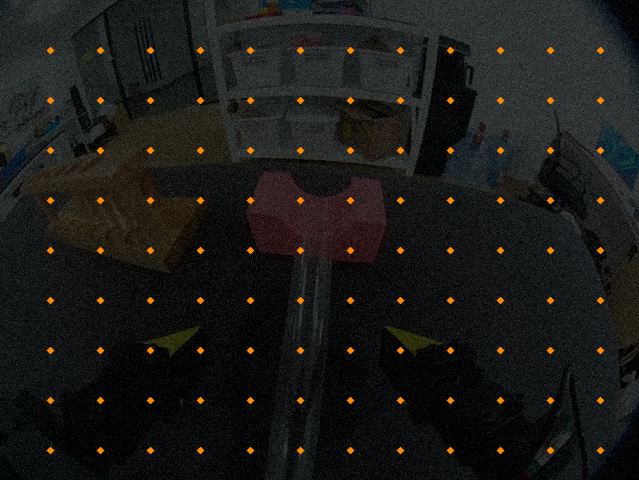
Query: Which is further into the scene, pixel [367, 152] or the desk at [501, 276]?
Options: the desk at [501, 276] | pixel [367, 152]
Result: pixel [367, 152]
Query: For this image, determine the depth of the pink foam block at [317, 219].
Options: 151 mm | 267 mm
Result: 151 mm
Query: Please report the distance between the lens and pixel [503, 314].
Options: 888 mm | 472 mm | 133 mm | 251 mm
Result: 133 mm
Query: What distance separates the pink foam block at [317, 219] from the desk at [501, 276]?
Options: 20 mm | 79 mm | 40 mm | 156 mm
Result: 156 mm
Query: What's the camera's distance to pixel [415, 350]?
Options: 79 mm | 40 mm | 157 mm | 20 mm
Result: 79 mm
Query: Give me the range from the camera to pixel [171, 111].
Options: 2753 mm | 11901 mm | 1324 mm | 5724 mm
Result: 2753 mm
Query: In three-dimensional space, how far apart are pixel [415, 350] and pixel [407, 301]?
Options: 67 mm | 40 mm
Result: 67 mm
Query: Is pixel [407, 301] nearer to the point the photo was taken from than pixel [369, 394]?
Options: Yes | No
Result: No
